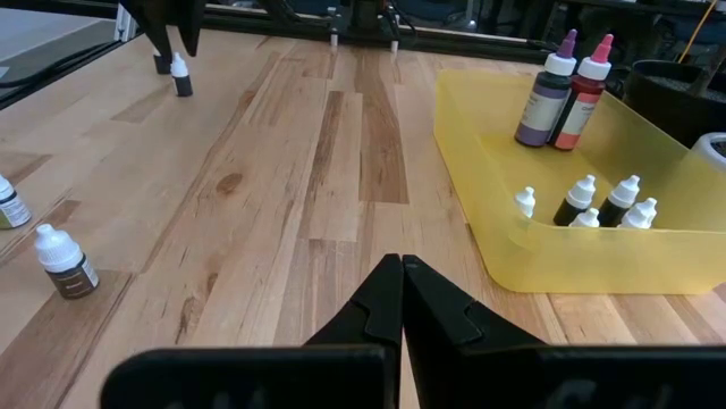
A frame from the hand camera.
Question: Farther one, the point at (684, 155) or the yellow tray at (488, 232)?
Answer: the point at (684, 155)

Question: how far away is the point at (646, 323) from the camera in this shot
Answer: 0.238 m

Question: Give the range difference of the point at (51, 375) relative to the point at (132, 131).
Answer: -0.188 m

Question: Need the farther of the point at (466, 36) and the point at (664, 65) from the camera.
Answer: the point at (466, 36)

